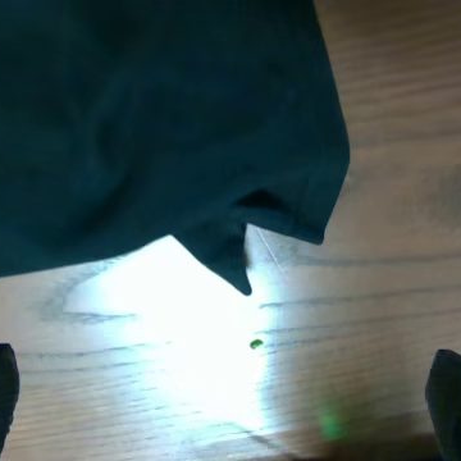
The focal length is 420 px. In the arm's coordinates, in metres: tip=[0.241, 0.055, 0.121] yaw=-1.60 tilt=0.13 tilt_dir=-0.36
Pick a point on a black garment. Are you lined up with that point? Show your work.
Black garment: pixel (51, 129)
Spot straight below the gripper: (214, 219)
Error right in the picture ≈ -0.079 m
Error up in the picture ≈ 0.047 m
Picture right, in the arm's axes = (cos(yaw), sin(yaw)) = (cos(-1.60), sin(-1.60)) = (-0.029, -1.000)
Picture up, in the arm's axes = (-sin(yaw), cos(yaw)) = (1.000, -0.029)
Move = error right * picture right + error up * picture up = -0.079 * (-0.029, -1.000) + 0.047 * (1.000, -0.029) = (0.049, 0.078) m
New position = tip + move = (0.241, 0.055) + (0.049, 0.078) = (0.290, 0.133) m
Distance to move = sqrt(0.049^2 + 0.078^2) = 0.092 m
Lined up (within 0.02 m)? 0.092 >= 0.02, so no
